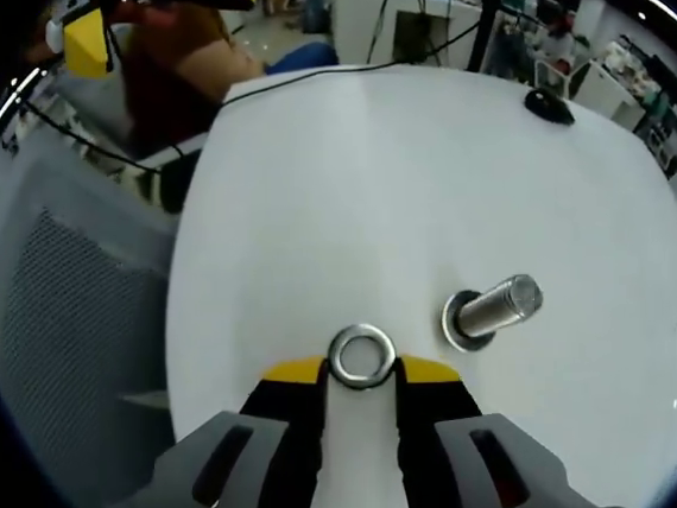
The point at (229,139) and the point at (298,115): distance? Measure in inches. Answer in a sentence.

That's roughly 3.0 inches.

Tell me the distance from the viewpoint to the point at (290,183). Measure in inches. Tell me briefly.

7.4 inches from the camera.

distance from camera to the point at (474,277)? Measure in inches. Tell me briefly.

Close to 5.8 inches.

